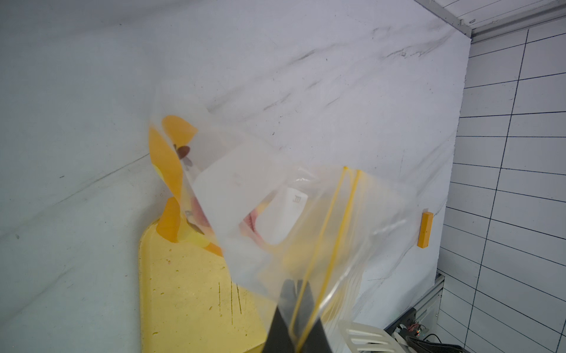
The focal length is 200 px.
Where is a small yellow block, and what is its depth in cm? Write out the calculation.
Pixel: (427, 215)
Edges: (422, 247), (428, 211)
Size in the image = √((428 − 422)² + (247 − 211)²) = 36 px
Real size ≈ 9.5 cm
Distance from the camera = focal length × real size / size in the image = 200 × 9.5 / 36 = 52.8 cm
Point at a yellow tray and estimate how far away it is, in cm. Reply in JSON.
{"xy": [197, 311], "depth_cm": 24.4}
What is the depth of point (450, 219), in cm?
65.5
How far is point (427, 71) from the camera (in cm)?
43.8
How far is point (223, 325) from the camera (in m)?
0.27
